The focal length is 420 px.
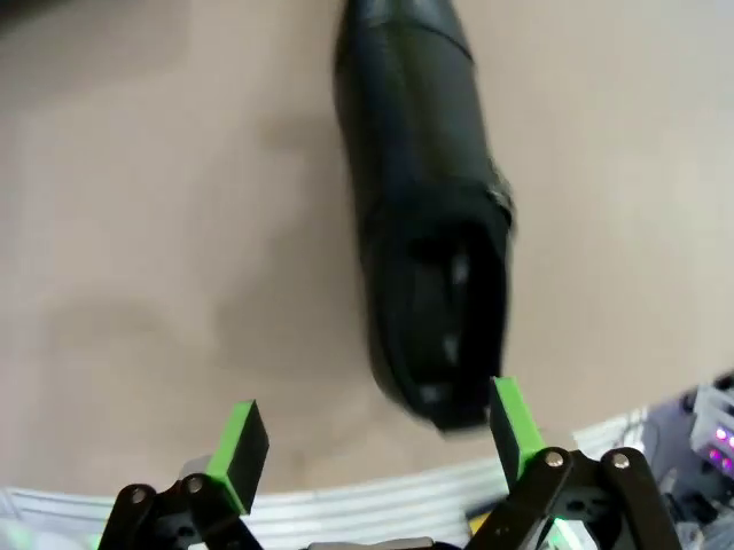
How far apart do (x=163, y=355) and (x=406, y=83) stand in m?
0.22

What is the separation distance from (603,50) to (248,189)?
29.3 centimetres

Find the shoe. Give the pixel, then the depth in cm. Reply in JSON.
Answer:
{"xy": [427, 219], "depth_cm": 17.0}

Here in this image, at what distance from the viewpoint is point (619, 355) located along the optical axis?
33.4 cm

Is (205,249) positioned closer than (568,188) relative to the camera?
Yes

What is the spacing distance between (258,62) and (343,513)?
0.50 meters

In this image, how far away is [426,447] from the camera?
0.31 metres

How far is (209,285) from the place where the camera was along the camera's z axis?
0.24 m

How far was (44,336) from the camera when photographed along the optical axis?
8.88 inches

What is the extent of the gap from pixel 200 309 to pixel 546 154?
25.9cm

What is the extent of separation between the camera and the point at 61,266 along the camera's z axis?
21.9 centimetres

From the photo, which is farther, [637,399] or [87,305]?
[637,399]

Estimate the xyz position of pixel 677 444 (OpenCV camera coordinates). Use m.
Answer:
(1.741, 0.929, 1.793)

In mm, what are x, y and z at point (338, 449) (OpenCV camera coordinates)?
(-25, 125, 292)

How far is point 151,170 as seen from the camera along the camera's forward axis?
0.22 meters

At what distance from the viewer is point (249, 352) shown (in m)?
0.26

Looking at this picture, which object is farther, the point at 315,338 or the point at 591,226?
the point at 591,226

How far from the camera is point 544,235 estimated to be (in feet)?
0.94
